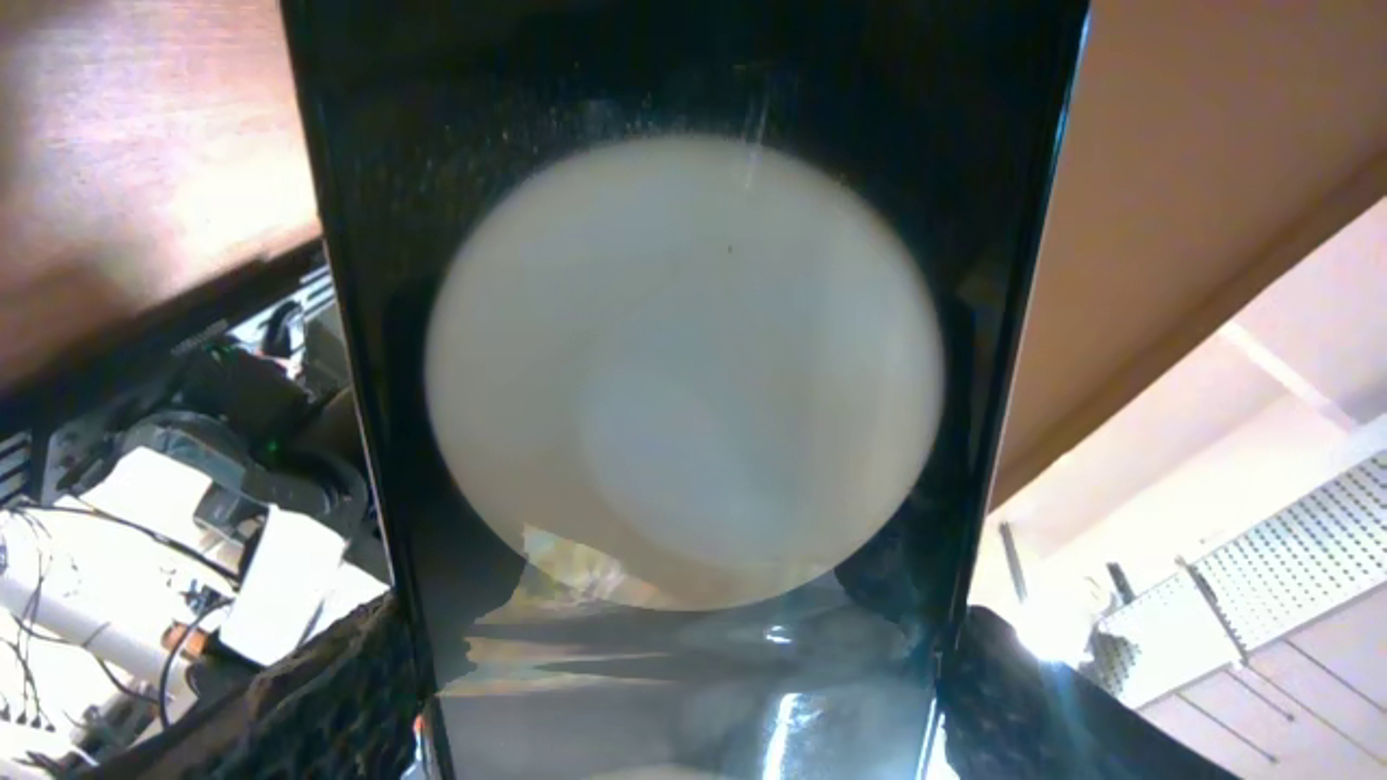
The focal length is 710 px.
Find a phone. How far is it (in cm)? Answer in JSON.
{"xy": [683, 371], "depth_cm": 7.6}
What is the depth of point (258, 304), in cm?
47.6
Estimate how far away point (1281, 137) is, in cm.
70.5
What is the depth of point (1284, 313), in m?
2.164
